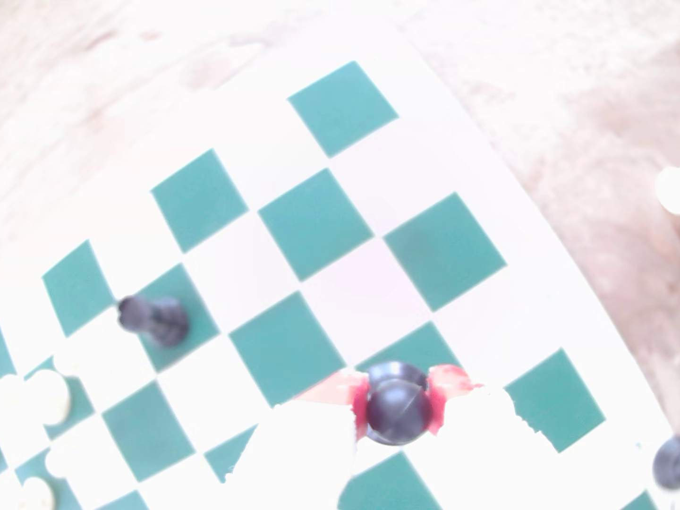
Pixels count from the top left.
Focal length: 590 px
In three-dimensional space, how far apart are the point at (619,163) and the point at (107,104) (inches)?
around 9.7 inches
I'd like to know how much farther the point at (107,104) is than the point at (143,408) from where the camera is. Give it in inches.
around 1.4 inches
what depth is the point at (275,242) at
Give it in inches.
around 9.3 inches
